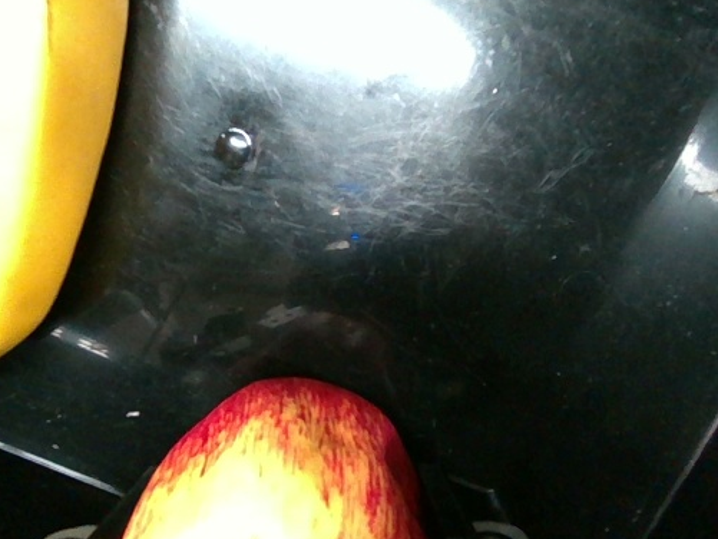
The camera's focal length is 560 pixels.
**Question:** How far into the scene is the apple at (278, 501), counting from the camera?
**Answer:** about 9.7 cm

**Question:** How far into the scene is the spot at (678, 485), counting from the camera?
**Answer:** about 15.8 cm

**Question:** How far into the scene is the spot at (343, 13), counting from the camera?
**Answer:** about 13.6 cm

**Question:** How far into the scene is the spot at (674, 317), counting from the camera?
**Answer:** about 15.0 cm

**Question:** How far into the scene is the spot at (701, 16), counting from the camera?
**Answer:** about 13.6 cm

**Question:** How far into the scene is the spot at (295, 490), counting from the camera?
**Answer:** about 9.9 cm

